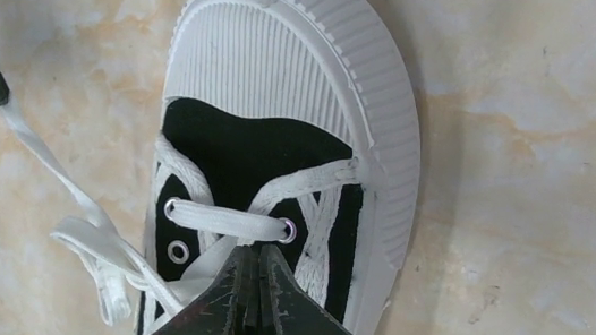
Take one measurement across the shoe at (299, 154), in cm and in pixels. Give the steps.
Actual size: about 13.3 cm
Edge pixels: (94, 278), (411, 87)
Apparent size = sqrt((411 - 94)^2 + (278 - 87)^2) = 370 px
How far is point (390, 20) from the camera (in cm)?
16.9
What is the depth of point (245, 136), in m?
0.164
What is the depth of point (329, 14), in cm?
14.7
